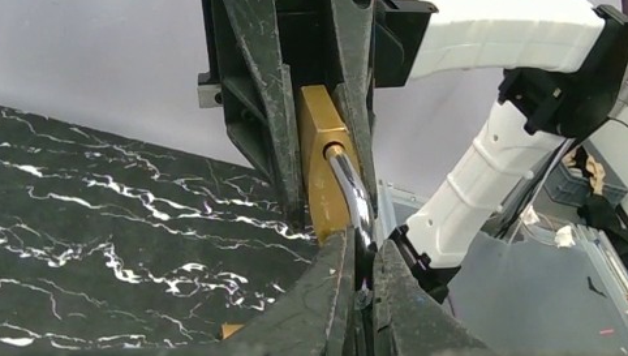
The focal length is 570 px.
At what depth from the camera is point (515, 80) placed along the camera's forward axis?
20.50 inches

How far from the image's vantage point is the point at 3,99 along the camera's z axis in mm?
822

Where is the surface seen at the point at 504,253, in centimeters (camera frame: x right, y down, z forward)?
(32.5, 12.9, 93.0)

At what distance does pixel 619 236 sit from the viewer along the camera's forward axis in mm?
2533

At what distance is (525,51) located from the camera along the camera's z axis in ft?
1.392

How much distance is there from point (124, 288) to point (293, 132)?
50.3 centimetres

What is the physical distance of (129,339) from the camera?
0.591m

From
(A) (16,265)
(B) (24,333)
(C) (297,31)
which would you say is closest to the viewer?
(C) (297,31)

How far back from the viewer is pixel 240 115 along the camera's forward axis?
0.787 ft

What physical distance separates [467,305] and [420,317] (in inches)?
29.91

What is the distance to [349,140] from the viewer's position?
0.602 feet

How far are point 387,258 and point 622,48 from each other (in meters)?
0.417

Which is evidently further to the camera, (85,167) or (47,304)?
(85,167)

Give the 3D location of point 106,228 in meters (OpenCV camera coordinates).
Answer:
(-0.242, 0.060, 0.690)

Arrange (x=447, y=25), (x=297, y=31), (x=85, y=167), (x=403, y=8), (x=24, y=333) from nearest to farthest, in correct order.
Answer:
1. (x=297, y=31)
2. (x=403, y=8)
3. (x=447, y=25)
4. (x=24, y=333)
5. (x=85, y=167)

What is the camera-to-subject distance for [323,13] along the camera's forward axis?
224mm

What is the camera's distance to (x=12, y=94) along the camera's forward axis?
82.2 cm

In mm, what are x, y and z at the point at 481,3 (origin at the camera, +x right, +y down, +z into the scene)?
(119, -123, 387)

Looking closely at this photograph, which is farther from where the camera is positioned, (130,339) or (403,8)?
(130,339)

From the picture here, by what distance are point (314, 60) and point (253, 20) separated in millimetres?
42

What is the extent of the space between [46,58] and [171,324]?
413 millimetres

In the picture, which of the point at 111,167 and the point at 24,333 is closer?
the point at 24,333

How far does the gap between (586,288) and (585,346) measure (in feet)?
0.489
